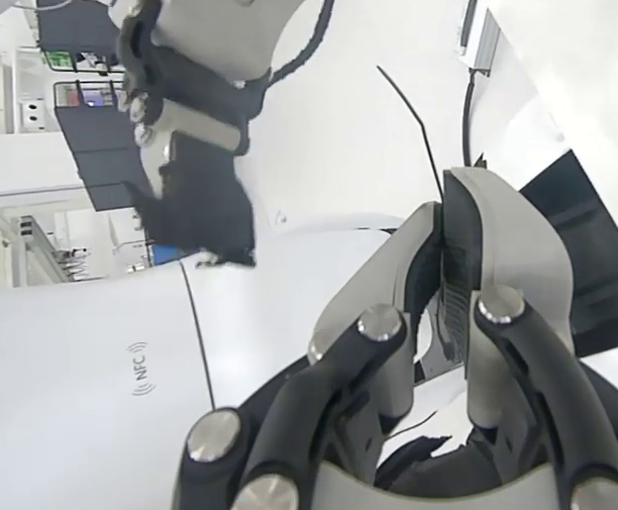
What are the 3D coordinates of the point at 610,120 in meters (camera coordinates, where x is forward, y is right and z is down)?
(0.257, 0.205, -0.091)

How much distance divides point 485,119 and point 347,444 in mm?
1387

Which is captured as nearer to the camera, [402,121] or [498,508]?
[498,508]

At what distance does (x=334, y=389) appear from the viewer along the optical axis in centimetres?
7.7

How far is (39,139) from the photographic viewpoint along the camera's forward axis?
5.43m

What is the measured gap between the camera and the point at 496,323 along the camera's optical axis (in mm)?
74

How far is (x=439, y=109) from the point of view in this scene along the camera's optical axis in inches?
59.09

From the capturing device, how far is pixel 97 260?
5.92 metres

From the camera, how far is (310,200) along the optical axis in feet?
9.95

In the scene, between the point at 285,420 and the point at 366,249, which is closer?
the point at 285,420

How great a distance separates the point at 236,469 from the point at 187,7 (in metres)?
0.14

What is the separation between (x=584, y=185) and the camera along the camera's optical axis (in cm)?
63.1

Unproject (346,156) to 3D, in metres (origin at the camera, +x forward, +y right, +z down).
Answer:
(2.369, 0.217, -0.527)

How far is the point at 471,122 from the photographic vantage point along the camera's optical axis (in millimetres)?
1342

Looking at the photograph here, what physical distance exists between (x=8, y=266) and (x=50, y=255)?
15.71 inches

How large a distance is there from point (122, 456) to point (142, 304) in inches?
4.14

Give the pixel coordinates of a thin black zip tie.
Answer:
(429, 144)

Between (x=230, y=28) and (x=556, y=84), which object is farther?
(x=556, y=84)
